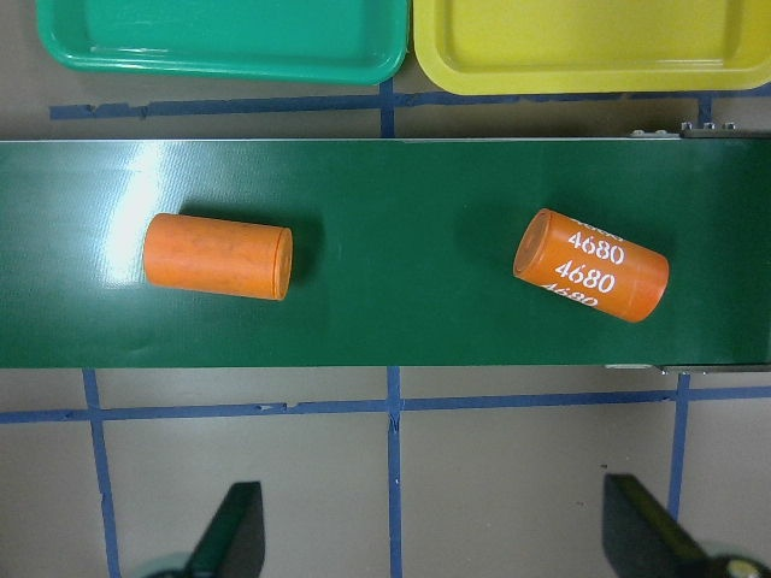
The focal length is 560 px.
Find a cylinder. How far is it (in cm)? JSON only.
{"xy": [584, 264], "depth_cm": 33.1}
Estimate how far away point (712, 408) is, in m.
0.46
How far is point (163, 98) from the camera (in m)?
0.41
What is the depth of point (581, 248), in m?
0.33
